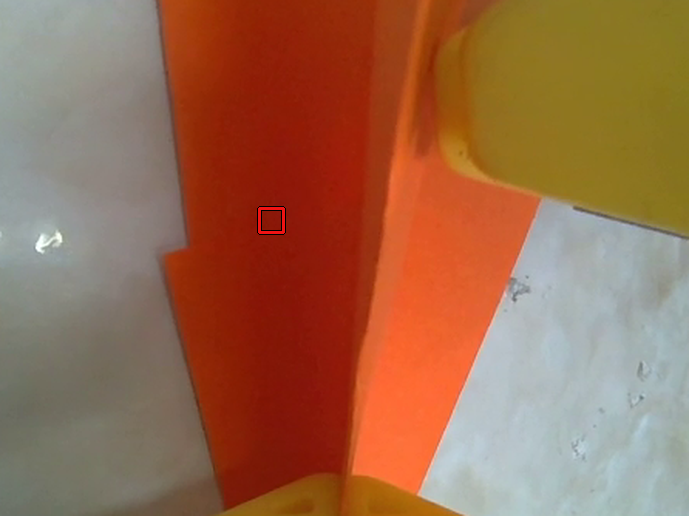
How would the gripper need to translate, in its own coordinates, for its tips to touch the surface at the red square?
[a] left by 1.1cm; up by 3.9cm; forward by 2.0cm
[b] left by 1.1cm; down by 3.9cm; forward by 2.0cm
a
